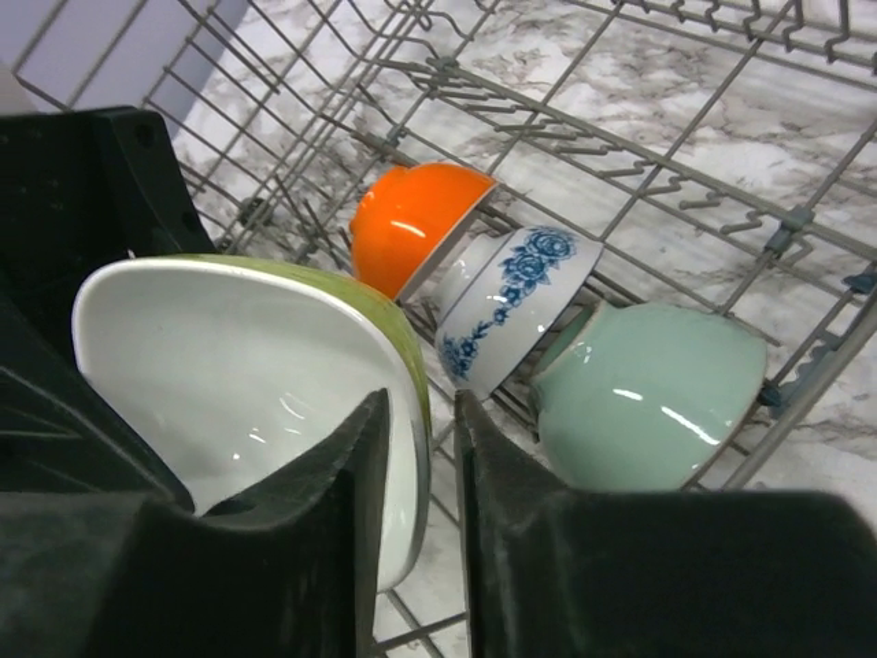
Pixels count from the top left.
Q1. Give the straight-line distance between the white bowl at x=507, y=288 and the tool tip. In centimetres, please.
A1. 12

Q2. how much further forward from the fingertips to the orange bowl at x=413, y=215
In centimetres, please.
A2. 17

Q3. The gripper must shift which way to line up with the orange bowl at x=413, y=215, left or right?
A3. left

